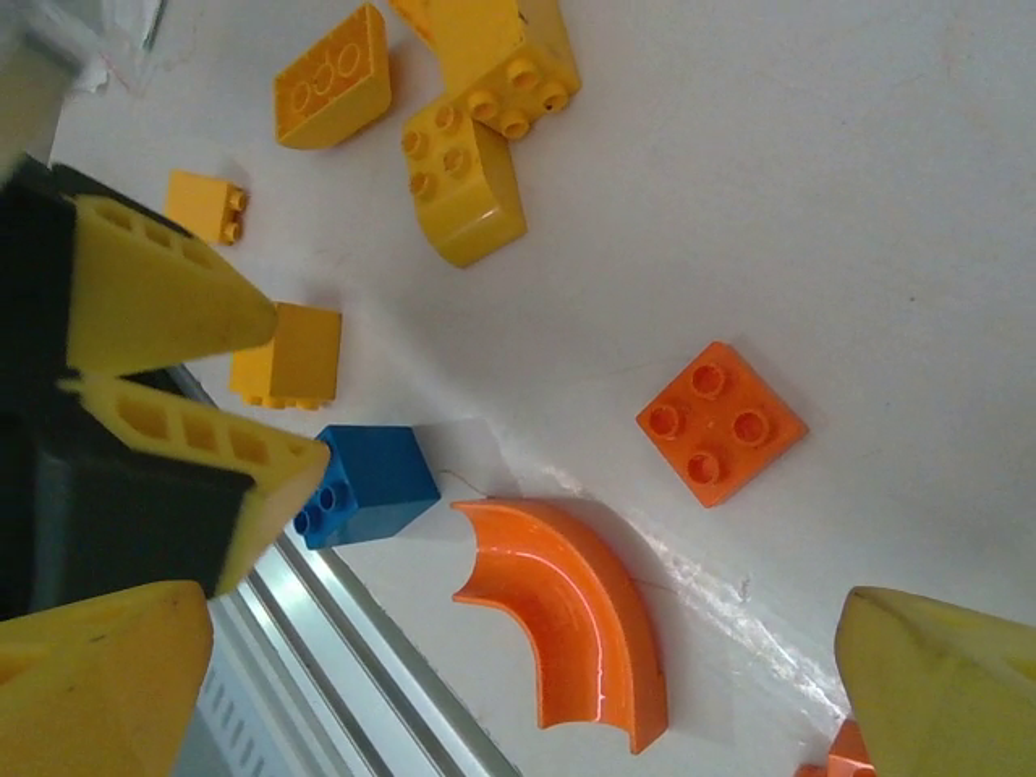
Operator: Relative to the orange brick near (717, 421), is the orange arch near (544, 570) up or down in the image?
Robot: down
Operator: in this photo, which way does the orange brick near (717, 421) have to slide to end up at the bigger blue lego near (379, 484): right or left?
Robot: left
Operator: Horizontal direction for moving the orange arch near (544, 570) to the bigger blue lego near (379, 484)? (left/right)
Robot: left
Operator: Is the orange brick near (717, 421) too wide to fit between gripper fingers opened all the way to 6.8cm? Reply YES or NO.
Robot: NO.
